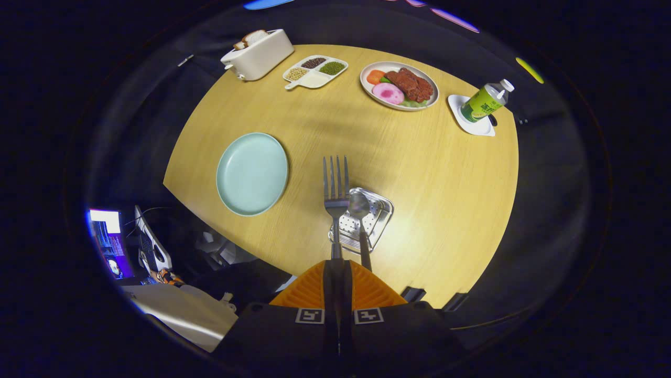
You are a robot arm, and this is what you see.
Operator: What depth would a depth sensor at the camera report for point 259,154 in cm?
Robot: ~36.1 cm.
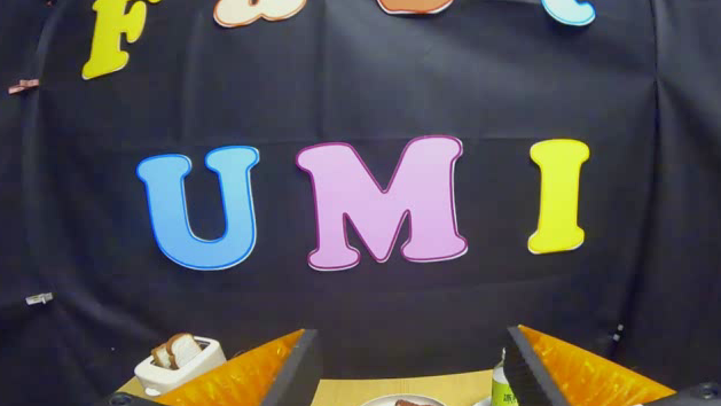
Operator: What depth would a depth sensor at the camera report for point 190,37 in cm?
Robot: ~77.3 cm.
